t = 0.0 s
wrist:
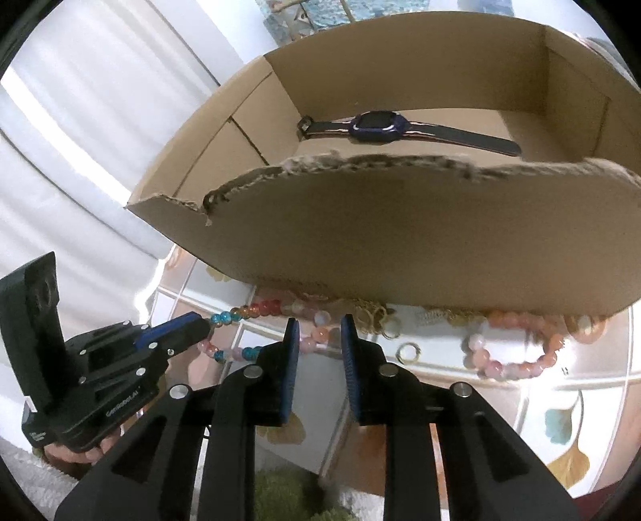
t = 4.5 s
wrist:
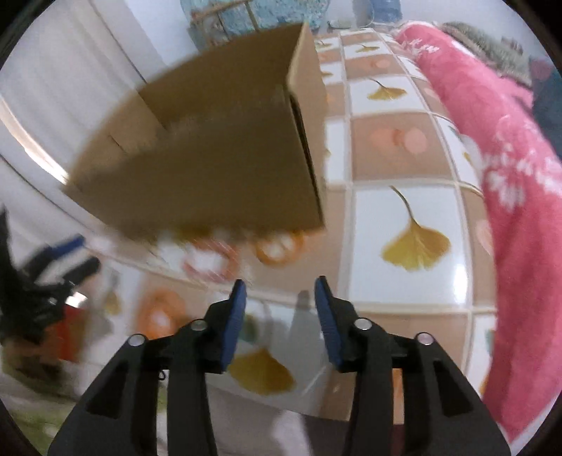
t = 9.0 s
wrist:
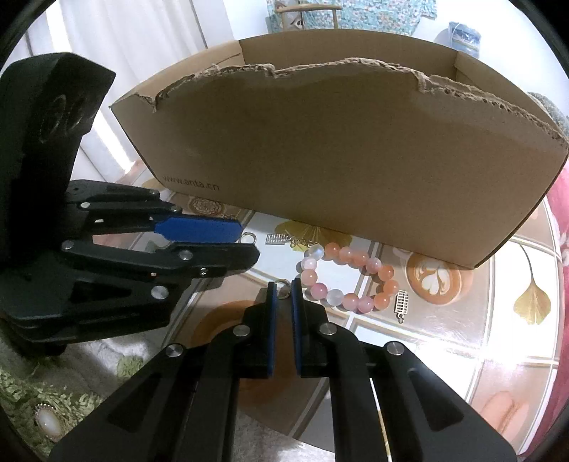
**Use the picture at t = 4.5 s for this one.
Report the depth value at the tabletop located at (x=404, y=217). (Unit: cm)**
14.2 centimetres

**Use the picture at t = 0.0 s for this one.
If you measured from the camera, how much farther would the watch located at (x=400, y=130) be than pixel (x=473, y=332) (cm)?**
7.7 centimetres

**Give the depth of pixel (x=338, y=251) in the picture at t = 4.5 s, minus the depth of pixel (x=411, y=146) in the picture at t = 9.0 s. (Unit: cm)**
8.4 centimetres

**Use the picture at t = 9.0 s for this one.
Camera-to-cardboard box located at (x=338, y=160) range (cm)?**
9.3 centimetres

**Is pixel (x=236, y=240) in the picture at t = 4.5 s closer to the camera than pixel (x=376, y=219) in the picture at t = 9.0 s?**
No

